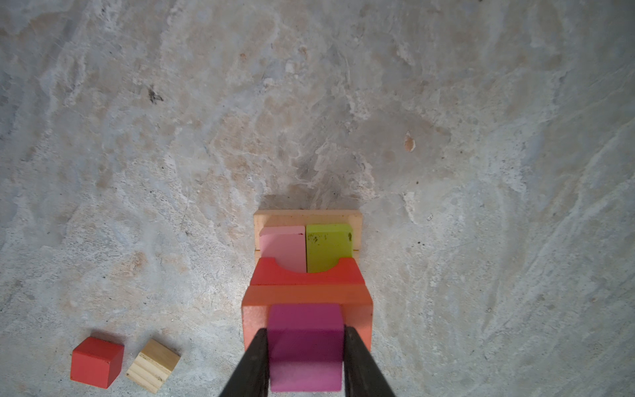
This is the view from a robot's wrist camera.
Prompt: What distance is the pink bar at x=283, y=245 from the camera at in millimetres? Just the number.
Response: 141

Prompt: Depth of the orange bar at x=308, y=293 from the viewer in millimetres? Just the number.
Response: 107

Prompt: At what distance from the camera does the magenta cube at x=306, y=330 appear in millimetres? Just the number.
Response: 85

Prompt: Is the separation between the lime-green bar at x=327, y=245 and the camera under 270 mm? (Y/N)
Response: Y.

